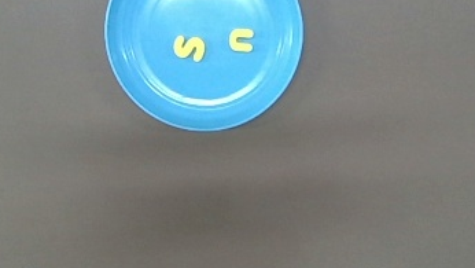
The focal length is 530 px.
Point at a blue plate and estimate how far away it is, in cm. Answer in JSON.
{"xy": [202, 26], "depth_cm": 54.7}
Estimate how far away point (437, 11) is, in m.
0.553
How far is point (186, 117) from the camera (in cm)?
55.0
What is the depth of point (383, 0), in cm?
55.1
